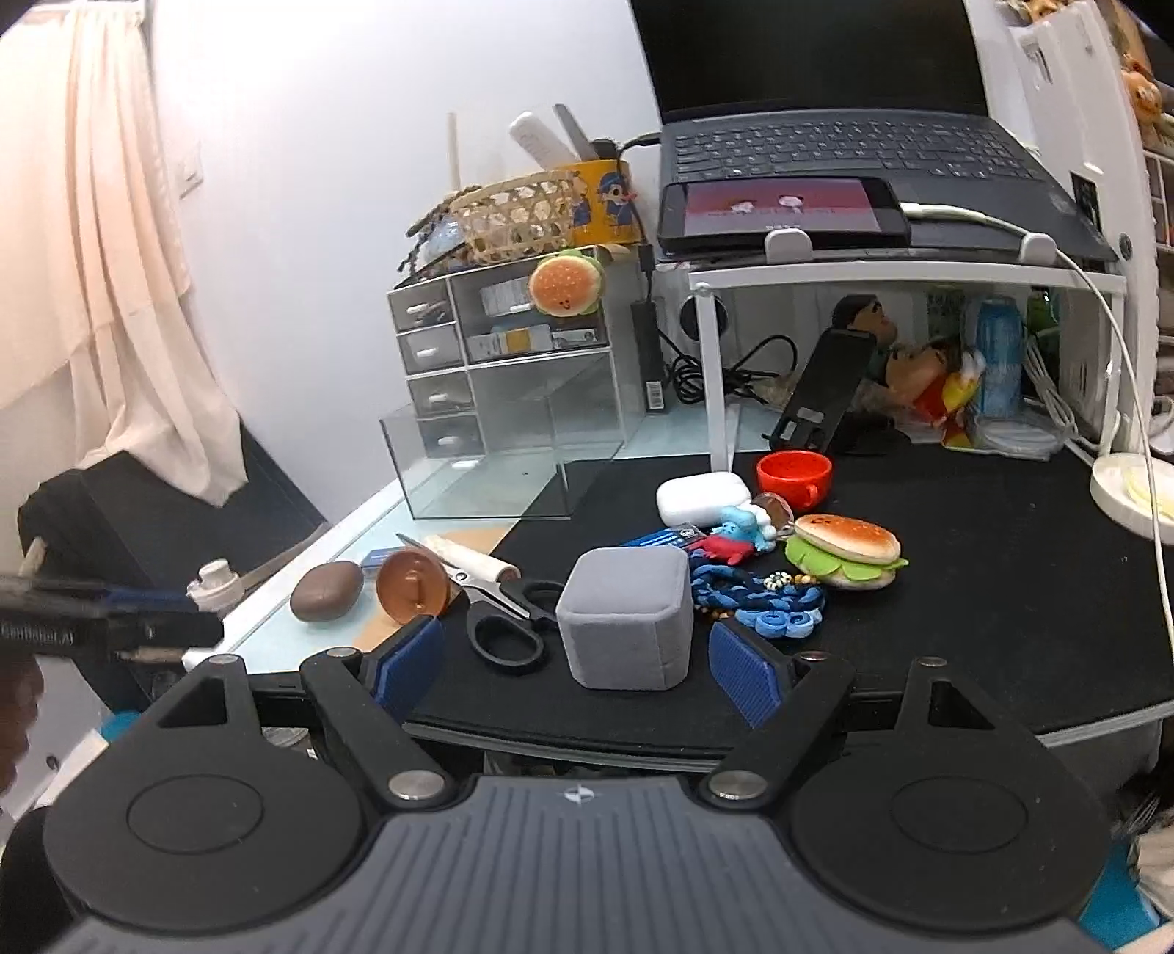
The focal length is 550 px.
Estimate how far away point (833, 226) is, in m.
0.281
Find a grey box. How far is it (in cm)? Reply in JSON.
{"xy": [625, 604], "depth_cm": 20.8}
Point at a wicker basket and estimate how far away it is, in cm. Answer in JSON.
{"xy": [523, 216], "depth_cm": 42.3}
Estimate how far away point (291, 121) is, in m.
0.585
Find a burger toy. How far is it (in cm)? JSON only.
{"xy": [841, 551], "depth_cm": 22.3}
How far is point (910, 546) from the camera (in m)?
0.265
